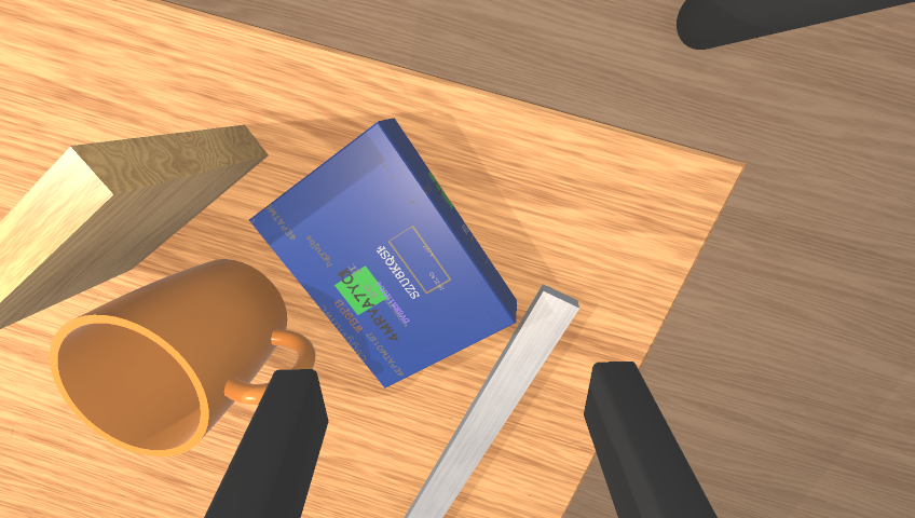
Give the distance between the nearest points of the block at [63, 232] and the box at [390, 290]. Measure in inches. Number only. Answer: 1.0
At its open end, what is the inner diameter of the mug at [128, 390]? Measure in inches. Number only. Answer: 2.9
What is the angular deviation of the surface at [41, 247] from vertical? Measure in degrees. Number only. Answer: 90
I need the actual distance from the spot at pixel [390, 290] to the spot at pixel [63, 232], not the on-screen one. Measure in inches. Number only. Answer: 5.3
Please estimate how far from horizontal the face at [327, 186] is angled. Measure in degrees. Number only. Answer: 0
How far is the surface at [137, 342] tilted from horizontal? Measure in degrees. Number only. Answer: 86
